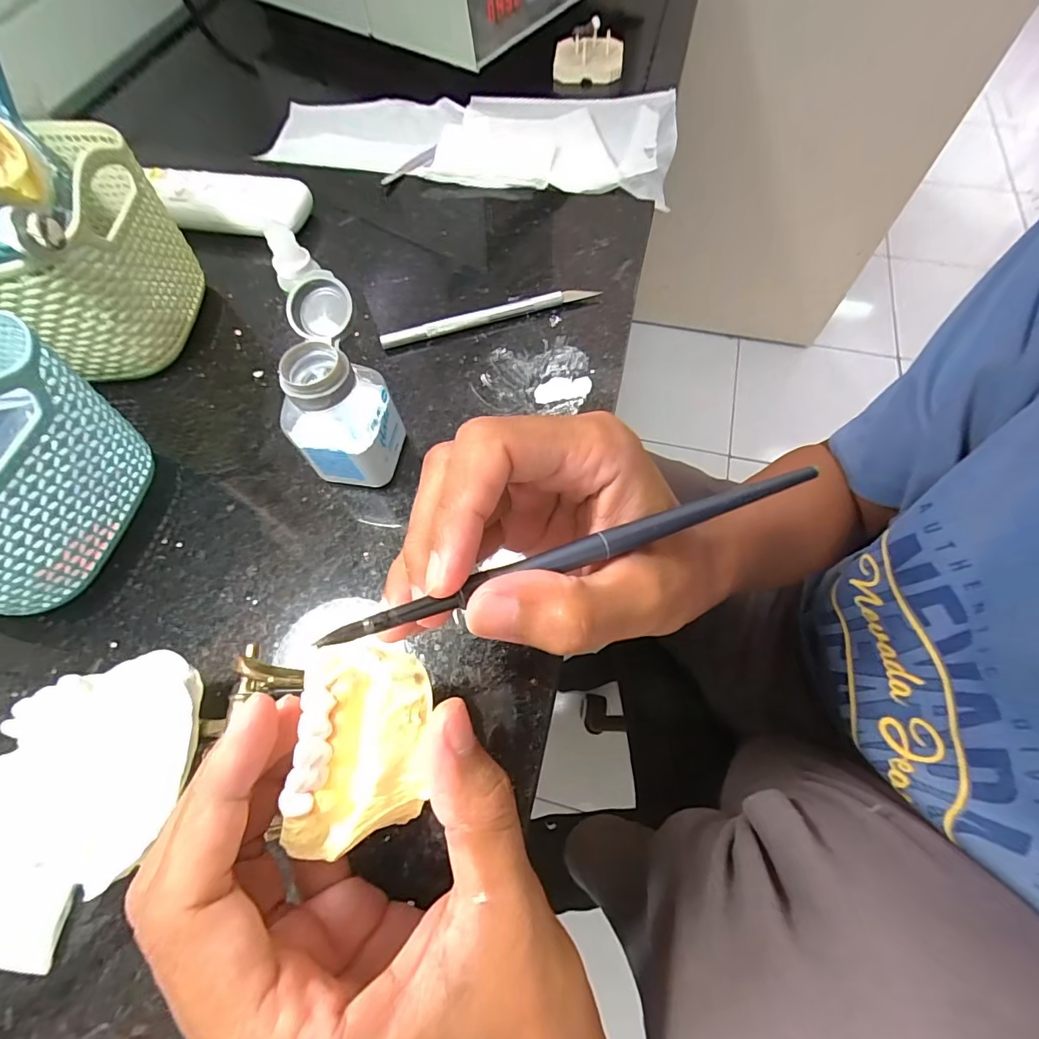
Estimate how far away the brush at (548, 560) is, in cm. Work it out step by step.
Edges: (315, 643), (815, 474)
Actual span parallel to the image plane ≈ 16.0 cm
Apparent span = √((815 − 315)² + (643 − 474)²) = 528 px
Focal length ≈ 470 px
Depth = focal length × actual span ÷ apparent span = 470 × 16.0 ÷ 528 = 14.2 cm
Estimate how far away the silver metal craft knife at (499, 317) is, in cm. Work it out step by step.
Edges: (380, 343), (589, 290)
Actual span parallel to the image plane ≈ 13.4 cm
Apparent span = √((589 − 380)² + (343 − 290)²) = 216 px
Depth = focal length × actual span ÷ apparent span = 470 × 13.4 ÷ 216 = 29.2 cm
